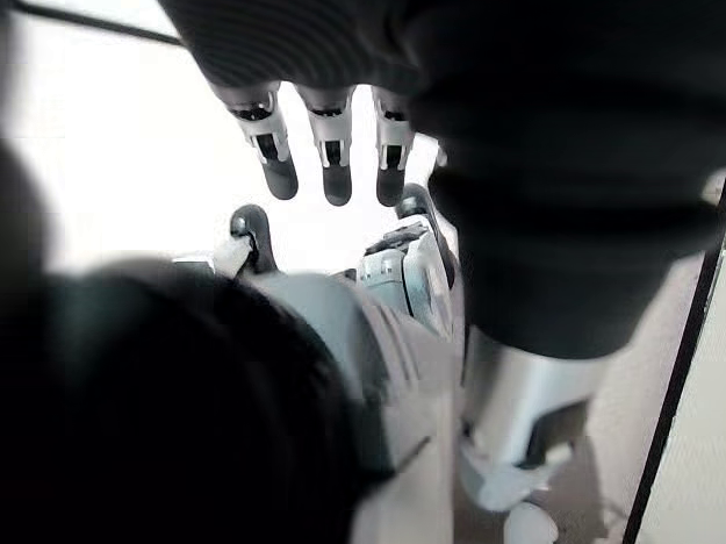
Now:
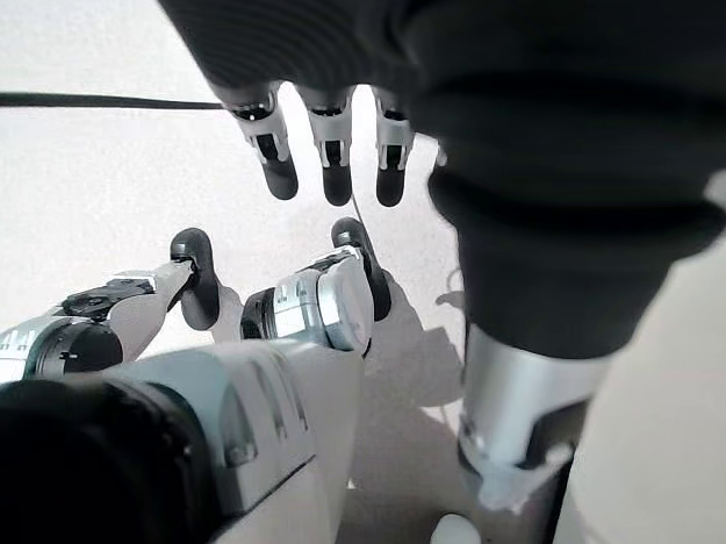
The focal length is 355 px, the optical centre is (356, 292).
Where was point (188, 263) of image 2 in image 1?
[247, 239]
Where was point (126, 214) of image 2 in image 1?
[181, 199]
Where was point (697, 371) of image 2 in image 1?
out of view
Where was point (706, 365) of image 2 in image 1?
out of view
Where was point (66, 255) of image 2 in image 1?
[126, 245]
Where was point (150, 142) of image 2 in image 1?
[201, 122]
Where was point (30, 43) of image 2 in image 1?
[78, 33]
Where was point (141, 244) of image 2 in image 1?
[197, 228]
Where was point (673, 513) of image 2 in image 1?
out of view
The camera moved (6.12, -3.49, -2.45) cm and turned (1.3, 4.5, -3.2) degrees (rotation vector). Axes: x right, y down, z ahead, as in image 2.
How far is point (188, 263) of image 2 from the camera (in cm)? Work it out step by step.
Same point in image 1: (247, 239)
Lens distortion: small
Without the rotation = (247, 239) rotated by (-1.3, -4.5, 3.2) degrees = (219, 239)
Shift in x = 219 − 188 = 31 px
Pixels from centre = 219 − 356 = -137 px
Depth = (focal length × move right − pixels from centre × move ahead) / shift = (355 × 6.12 − (-137) × (-2.45)) / 31 = (2172.6 − 335.65) / 31 = 1836.95 / 31 = 59.3 cm
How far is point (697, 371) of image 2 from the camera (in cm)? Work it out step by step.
Same point in image 1: out of view, so can't triangulate
Depth by eye ≈ 47.4 cm
